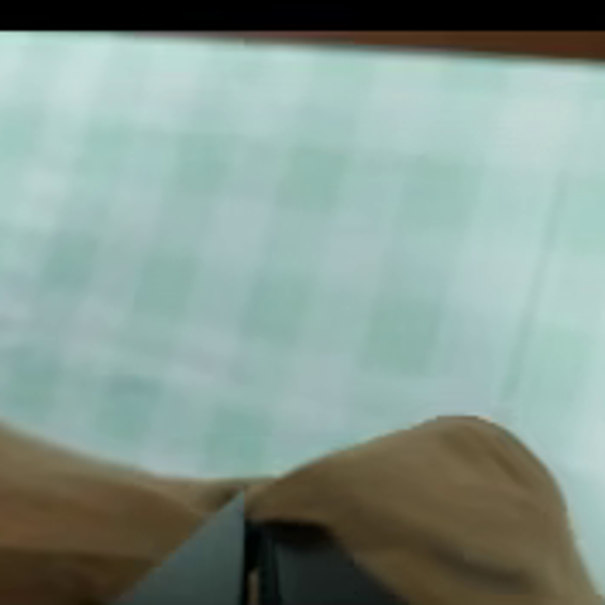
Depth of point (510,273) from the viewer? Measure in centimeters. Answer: 42.1 centimeters
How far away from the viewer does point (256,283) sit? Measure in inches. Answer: 18.2 inches
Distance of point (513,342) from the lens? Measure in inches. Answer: 16.2 inches
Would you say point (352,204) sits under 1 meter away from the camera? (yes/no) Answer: yes
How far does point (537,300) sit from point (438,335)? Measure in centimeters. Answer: 5.2 centimeters
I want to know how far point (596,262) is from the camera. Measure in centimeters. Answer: 41.0 centimeters
